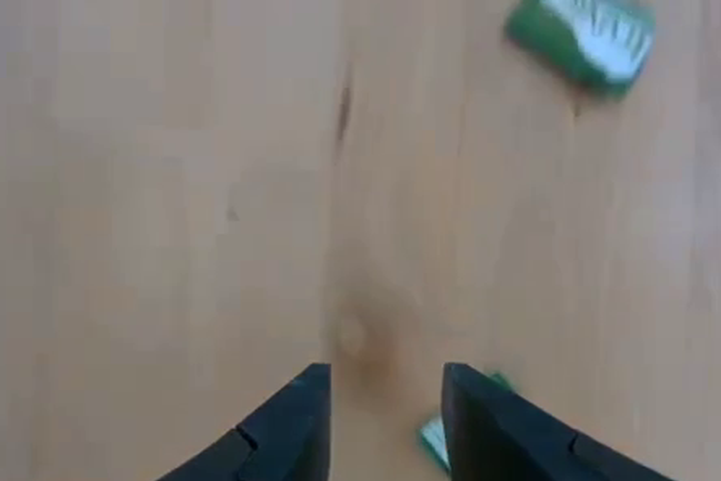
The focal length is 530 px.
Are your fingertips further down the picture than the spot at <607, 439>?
No.
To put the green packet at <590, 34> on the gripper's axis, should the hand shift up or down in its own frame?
Shift up.
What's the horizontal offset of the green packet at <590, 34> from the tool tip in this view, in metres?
Maybe 0.090 m right.
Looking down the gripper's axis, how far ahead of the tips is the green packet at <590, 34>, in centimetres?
Around 12.2 cm to go.
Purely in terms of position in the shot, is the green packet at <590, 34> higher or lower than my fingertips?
The green packet at <590, 34> is higher in the shot.
